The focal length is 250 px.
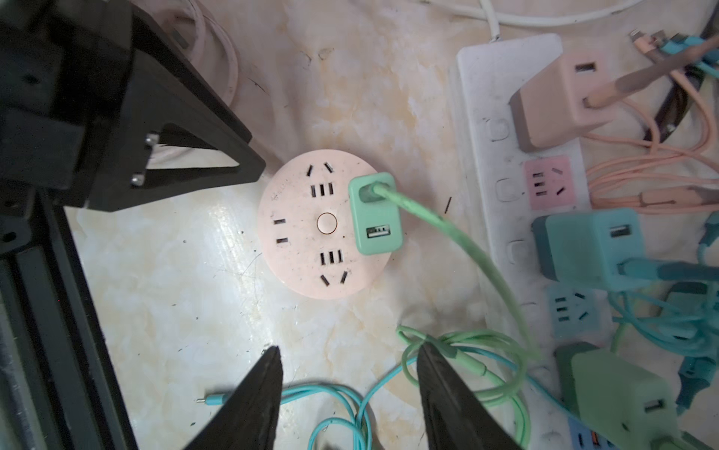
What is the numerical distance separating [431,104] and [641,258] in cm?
15.9

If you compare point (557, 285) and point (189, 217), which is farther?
point (189, 217)

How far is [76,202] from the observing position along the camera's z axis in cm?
10.9

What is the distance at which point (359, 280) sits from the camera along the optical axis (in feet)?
0.58

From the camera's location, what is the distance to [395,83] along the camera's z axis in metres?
0.21

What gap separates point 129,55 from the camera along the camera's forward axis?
3.71 inches

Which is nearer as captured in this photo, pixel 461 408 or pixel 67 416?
pixel 461 408

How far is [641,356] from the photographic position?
0.21 m

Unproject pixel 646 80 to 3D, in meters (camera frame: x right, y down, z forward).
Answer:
(0.133, -0.056, 0.112)

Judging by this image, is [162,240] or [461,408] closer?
[461,408]

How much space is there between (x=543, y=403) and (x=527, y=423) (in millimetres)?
17

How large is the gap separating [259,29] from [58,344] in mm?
292

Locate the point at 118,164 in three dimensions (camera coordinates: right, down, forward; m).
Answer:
(-0.100, -0.021, 0.108)

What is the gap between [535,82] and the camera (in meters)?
0.16

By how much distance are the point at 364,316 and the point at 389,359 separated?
0.125 feet

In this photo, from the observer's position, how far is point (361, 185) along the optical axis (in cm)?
13.5

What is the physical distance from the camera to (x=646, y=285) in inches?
5.11

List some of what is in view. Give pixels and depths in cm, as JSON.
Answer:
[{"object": "teal plug", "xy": [588, 246], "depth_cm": 14.0}, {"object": "white power strip", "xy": [488, 128], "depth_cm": 18.1}, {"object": "mint green plug", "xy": [619, 394], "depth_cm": 13.7}, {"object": "round pink socket hub", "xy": [306, 233], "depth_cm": 17.9}, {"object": "peach plug", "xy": [553, 104], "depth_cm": 14.6}]
